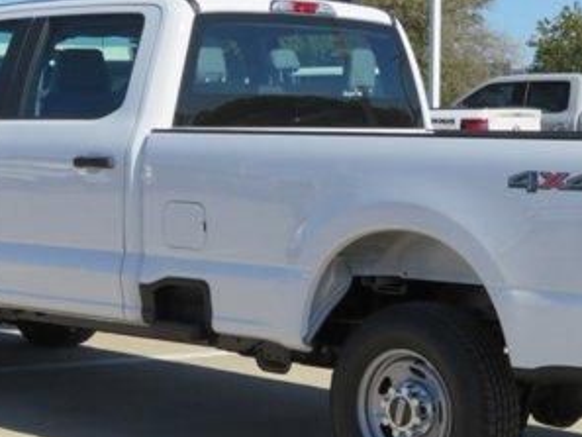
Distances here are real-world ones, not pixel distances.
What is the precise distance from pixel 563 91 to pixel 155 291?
60.4 ft

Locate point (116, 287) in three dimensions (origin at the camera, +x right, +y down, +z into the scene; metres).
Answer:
(-0.77, 0.30, 7.42)

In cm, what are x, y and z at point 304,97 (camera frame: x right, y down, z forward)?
(7, -58, 801)

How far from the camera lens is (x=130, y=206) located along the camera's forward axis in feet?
24.2

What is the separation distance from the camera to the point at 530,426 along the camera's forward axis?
8433mm

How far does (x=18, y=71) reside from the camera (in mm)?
8186

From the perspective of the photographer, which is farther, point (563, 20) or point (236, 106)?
point (563, 20)

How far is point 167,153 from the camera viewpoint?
722cm

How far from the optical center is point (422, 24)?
154 ft

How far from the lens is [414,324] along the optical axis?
637cm

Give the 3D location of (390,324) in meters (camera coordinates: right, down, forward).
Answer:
(0.39, 0.41, 6.46)

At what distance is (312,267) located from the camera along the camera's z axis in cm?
668

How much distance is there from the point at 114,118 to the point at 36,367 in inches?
116

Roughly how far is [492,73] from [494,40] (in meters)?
1.34

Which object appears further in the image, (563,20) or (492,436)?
(563,20)

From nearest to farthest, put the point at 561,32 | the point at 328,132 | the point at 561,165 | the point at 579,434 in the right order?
the point at 561,165 < the point at 328,132 < the point at 579,434 < the point at 561,32

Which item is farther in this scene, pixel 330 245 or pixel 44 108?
pixel 44 108

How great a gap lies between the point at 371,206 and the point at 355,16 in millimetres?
2255

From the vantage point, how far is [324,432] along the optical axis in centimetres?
822

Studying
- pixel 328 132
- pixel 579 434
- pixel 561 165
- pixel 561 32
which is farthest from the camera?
pixel 561 32

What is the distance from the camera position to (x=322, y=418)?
8598mm

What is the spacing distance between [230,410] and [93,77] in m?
1.98

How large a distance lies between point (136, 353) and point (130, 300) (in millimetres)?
3356
